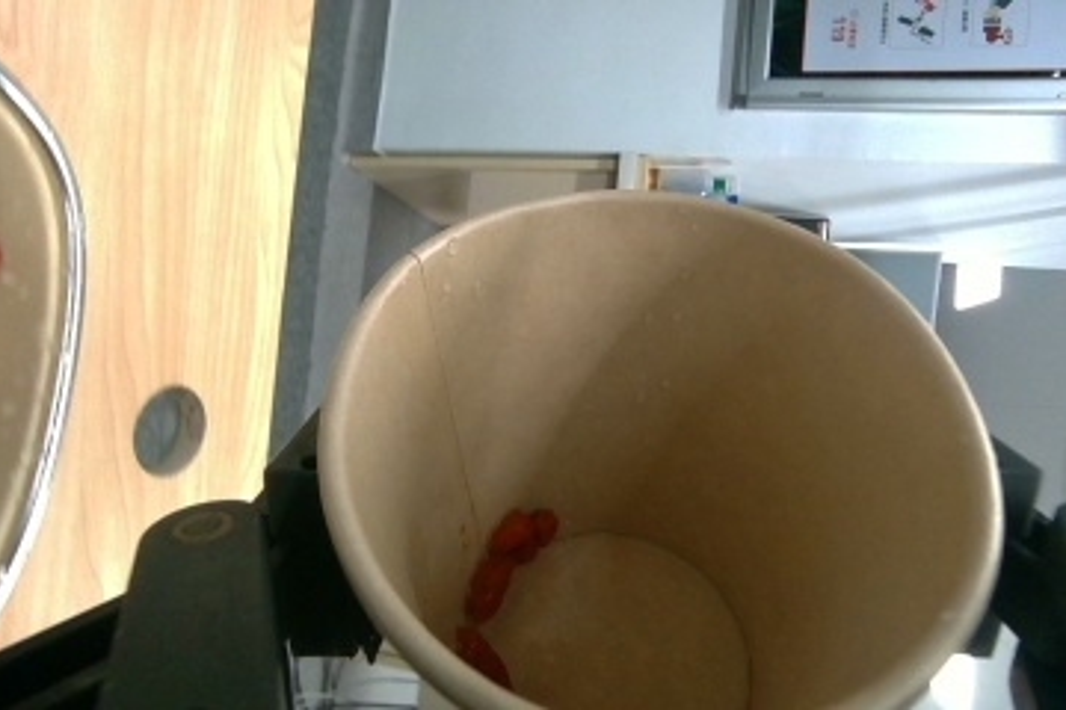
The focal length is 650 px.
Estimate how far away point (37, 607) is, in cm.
28.4
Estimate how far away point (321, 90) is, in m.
1.44
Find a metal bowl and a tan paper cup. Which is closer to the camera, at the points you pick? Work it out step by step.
Metal bowl: pixel (13, 350), depth ≈ 14.9 cm
Tan paper cup: pixel (629, 362), depth ≈ 11.8 cm
Depths: 11.8 < 14.9
Answer: tan paper cup
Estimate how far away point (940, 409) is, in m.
0.07
